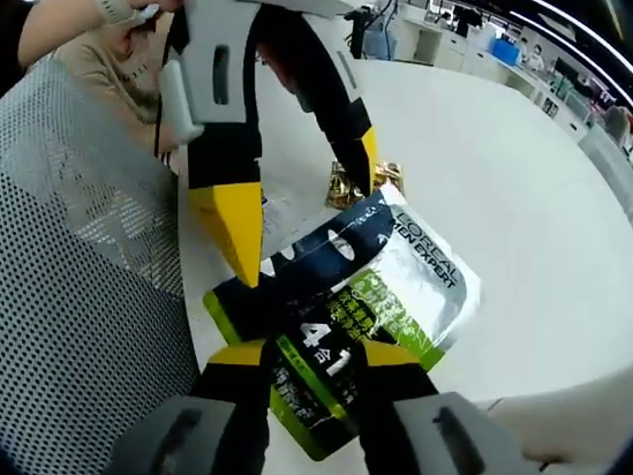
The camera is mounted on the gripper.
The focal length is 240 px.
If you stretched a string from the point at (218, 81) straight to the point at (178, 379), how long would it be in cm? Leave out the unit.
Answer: 15.5
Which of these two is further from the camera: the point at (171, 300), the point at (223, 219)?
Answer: point at (171, 300)
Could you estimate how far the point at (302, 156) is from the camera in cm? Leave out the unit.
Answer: 21.1
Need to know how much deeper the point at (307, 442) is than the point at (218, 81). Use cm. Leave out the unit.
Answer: 2.6
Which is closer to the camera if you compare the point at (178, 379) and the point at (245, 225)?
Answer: point at (245, 225)
